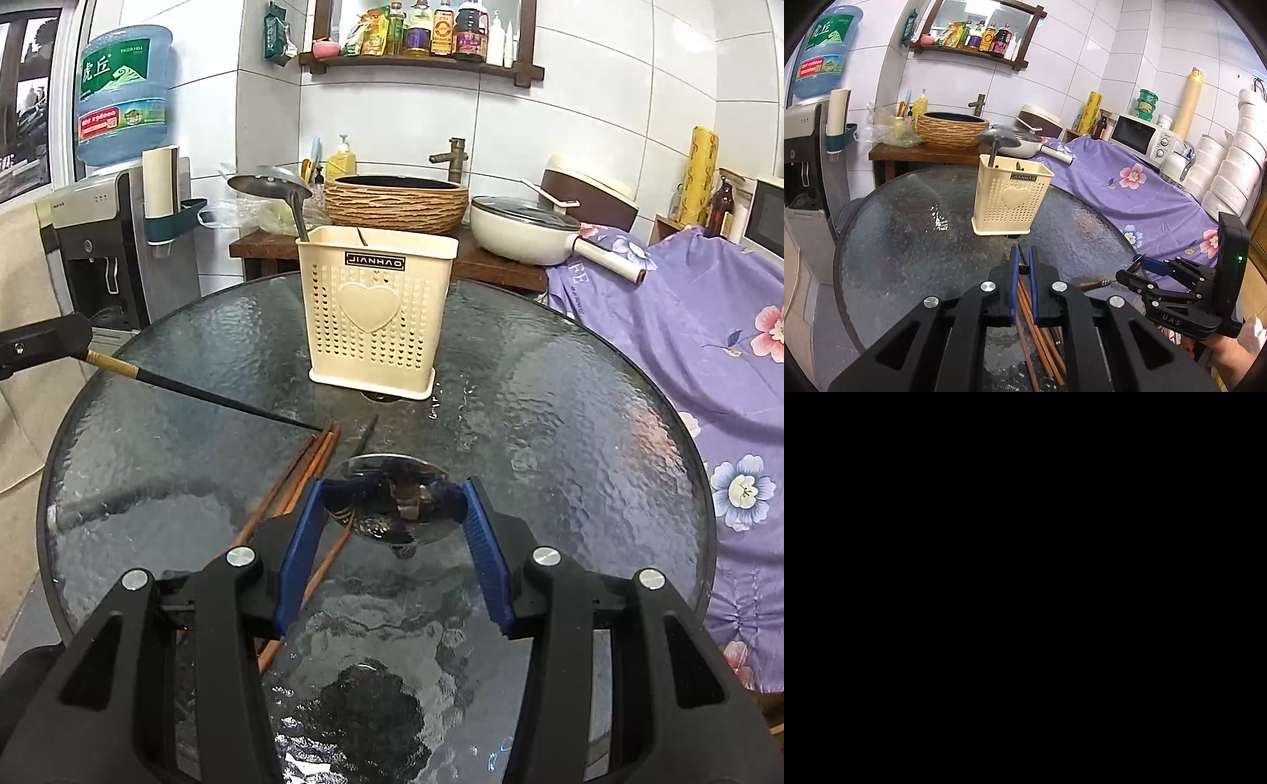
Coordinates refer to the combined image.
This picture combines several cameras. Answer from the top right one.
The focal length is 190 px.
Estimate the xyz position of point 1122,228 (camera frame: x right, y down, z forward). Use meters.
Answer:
(0.473, 0.121, 0.807)

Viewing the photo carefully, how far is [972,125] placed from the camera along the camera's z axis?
76.8cm

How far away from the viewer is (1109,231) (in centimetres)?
57.4

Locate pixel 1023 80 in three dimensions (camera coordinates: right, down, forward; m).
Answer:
(-0.010, -0.867, 1.090)

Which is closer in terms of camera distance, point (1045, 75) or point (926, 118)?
point (926, 118)

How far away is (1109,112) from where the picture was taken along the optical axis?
119.5cm

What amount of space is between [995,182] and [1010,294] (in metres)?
0.269

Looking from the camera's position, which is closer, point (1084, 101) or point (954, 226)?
point (954, 226)

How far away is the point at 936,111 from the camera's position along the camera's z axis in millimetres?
992

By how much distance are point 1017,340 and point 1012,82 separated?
4.415 ft

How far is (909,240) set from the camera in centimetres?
30.9

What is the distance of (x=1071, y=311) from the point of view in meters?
0.062

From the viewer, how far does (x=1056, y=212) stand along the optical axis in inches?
22.90

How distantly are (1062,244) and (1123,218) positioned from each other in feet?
1.740

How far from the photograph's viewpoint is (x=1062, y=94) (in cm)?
125.4

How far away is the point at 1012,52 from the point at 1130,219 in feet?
3.922

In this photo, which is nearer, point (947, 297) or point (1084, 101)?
point (947, 297)
